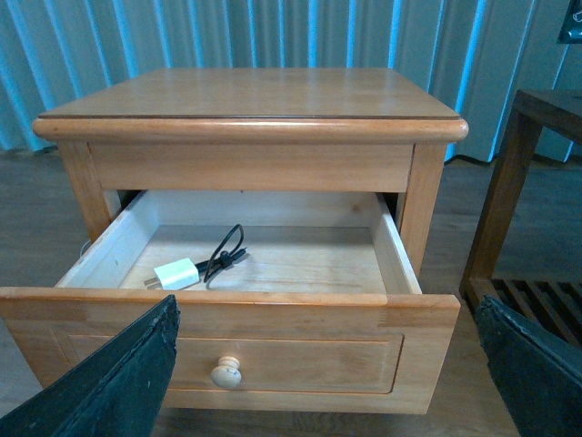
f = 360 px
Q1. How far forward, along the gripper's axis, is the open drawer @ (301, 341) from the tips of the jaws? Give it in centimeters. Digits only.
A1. 13.5

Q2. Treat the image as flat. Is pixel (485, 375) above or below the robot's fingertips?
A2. Below.

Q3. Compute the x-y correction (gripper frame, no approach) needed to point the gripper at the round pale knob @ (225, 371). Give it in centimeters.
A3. 6.2 to the left, 18.6 down

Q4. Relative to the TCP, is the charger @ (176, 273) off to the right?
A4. No.

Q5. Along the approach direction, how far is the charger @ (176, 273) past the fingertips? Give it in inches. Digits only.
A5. 10.9

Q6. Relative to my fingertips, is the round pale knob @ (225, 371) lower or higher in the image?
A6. Lower.

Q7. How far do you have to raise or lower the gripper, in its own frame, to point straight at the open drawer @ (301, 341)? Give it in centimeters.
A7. 16.6 down

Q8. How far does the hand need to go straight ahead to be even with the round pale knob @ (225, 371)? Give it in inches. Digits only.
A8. 4.7

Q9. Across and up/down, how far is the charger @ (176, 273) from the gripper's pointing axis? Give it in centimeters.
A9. 14.9 to the left, 20.6 down

